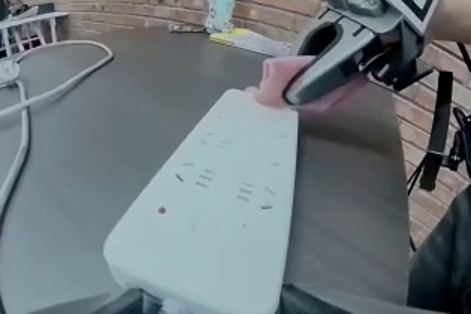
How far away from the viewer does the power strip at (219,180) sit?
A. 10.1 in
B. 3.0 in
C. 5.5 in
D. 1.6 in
C
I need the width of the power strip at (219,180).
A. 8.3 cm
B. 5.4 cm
A
